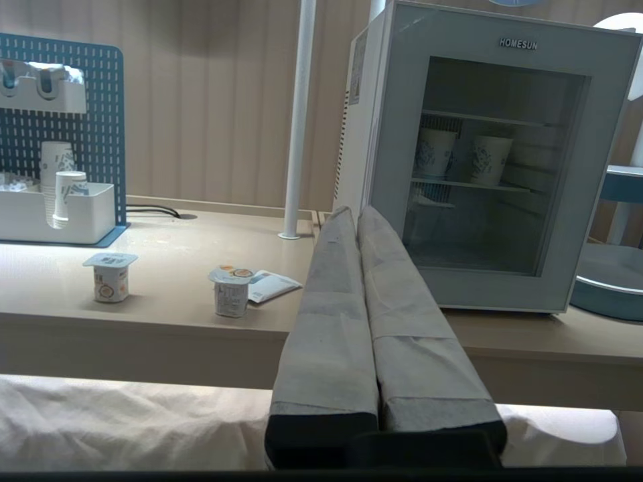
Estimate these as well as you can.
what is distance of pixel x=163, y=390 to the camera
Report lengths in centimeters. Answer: Estimated at 90.5 cm.
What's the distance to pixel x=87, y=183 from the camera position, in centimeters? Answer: Roughly 95.7 cm from the viewpoint.
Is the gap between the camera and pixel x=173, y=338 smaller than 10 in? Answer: No
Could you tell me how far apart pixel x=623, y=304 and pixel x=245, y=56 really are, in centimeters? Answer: roughly 103.1 cm
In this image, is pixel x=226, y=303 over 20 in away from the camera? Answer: Yes
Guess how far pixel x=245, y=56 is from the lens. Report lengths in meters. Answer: I'd say 1.164 m.
